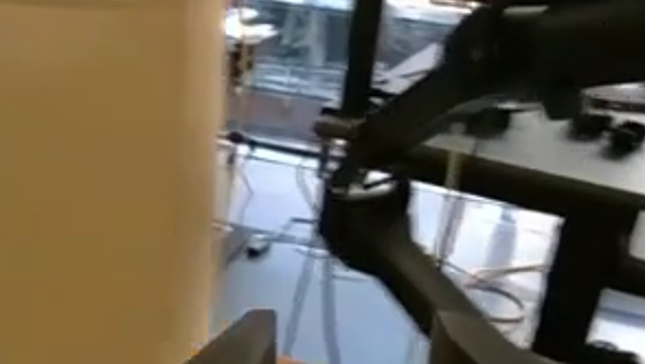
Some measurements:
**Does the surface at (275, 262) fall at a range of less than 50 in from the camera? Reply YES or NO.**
NO

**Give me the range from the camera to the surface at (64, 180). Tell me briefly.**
The estimated depth of the surface at (64, 180) from the camera is 333 mm.

